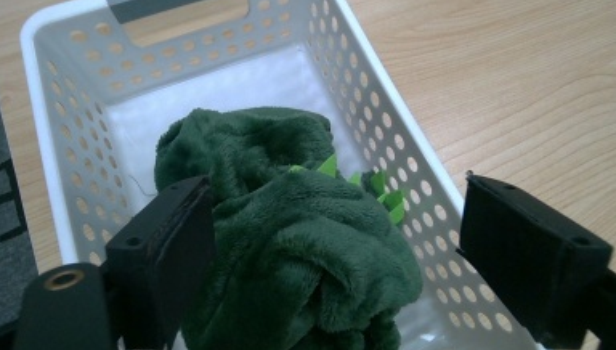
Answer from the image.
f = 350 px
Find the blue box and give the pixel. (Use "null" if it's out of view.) null
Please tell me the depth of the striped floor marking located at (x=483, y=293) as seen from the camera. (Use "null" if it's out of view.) null
